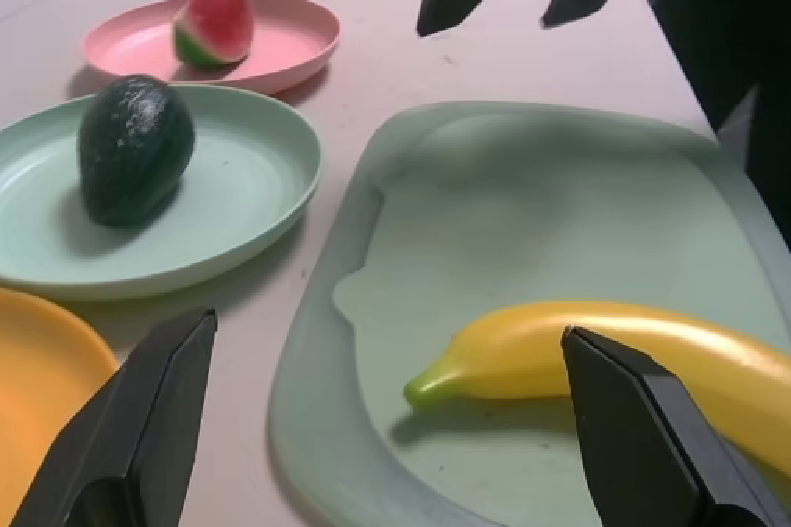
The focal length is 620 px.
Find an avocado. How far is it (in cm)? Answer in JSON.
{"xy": [136, 131], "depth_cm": 30.0}
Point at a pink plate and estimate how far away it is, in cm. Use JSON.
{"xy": [295, 42], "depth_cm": 49.5}
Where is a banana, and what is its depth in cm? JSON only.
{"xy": [760, 396], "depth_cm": 19.5}
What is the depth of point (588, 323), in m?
0.217
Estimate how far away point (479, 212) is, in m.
0.323
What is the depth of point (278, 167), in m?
0.353
